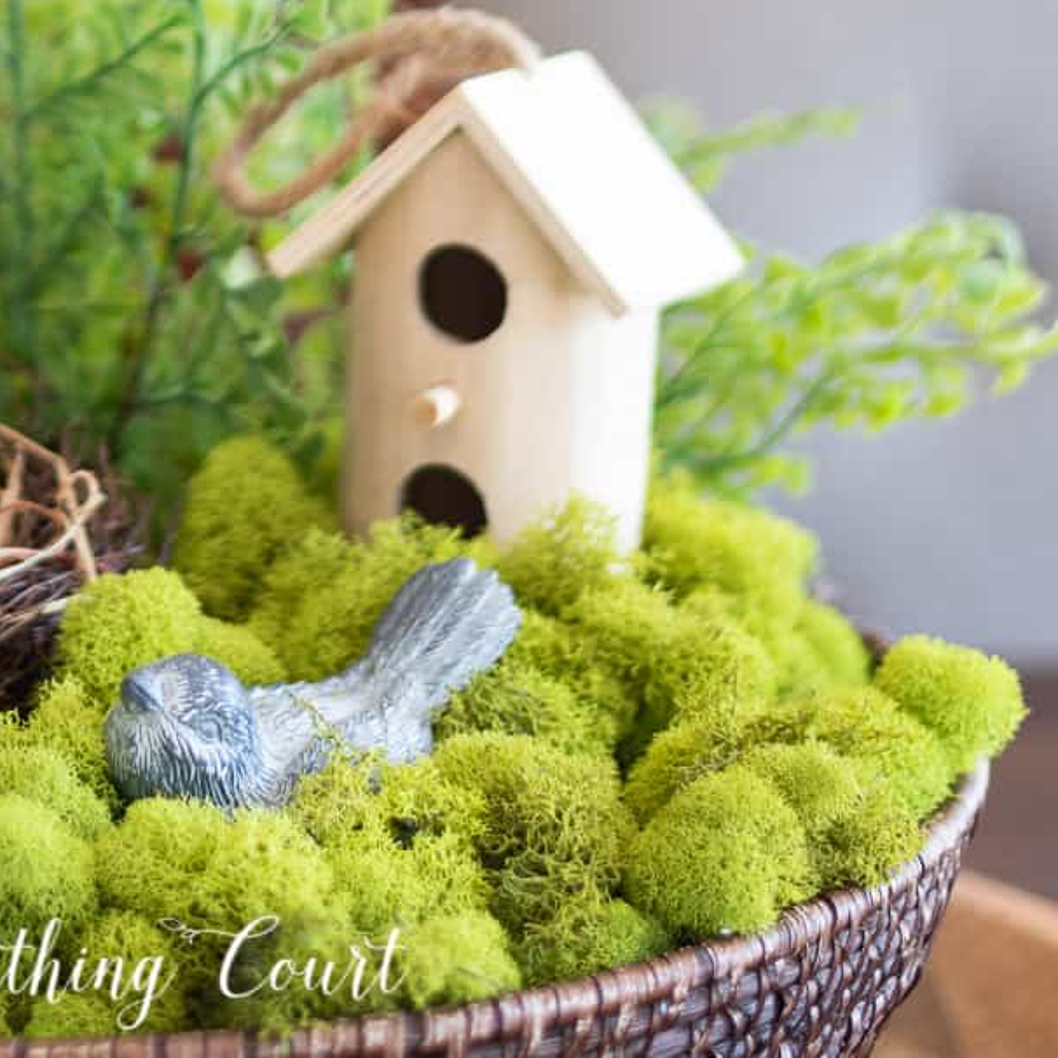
What is the longest measurement of the blue bird figurine, in meters? Answer: Approximately 0.09 metres.
Is the wooden birdhouse more than 0.13 metres in width? Write 1 for yes and 0 for no. Answer: 0
Estimate how far the plant stem at <194, 110> lies from the wooden birdhouse at <512, 302> in the physical scene. [meters] Answer: Just about 0.09 metres.
